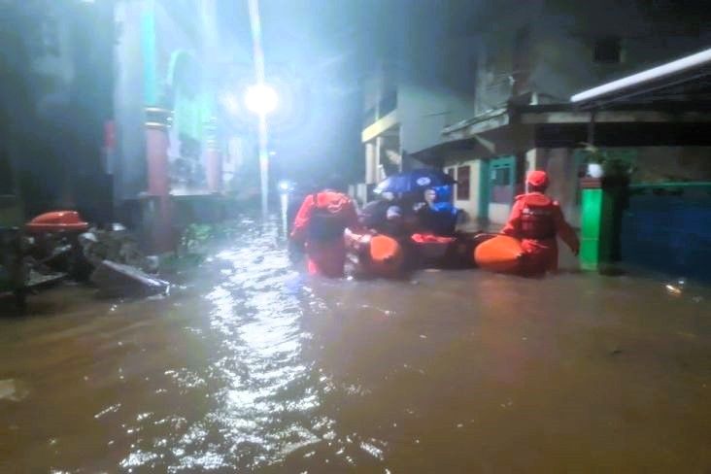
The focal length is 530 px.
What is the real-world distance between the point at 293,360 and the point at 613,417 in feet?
6.83

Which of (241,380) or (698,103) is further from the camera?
(698,103)

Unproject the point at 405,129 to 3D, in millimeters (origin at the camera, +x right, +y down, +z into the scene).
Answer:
(1906, -4090, 20141)

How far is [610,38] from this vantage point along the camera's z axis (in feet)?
46.3

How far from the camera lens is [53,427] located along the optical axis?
108 inches

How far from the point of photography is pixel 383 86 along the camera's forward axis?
2414 cm

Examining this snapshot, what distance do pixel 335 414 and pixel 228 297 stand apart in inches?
134

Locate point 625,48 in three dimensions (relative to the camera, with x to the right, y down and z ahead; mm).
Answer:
(7228, -5066, 14172)

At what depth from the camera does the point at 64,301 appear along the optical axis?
5785 millimetres

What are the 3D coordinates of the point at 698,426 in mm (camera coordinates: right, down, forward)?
(1775, 982, 2732)

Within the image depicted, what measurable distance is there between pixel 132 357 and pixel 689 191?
6732 millimetres

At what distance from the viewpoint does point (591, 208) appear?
755 centimetres

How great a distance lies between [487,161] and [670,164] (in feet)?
17.0

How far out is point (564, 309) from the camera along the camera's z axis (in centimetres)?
536

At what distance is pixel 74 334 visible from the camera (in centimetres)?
452

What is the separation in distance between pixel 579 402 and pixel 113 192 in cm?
877

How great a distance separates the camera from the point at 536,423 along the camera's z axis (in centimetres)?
277

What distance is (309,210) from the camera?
7.02 meters

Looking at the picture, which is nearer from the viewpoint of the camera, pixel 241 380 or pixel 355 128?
pixel 241 380

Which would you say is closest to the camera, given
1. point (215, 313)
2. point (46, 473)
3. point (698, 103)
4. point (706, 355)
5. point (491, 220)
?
point (46, 473)

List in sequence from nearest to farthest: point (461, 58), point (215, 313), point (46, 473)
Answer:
point (46, 473) < point (215, 313) < point (461, 58)

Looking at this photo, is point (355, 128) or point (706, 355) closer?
point (706, 355)

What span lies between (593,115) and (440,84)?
13289 mm
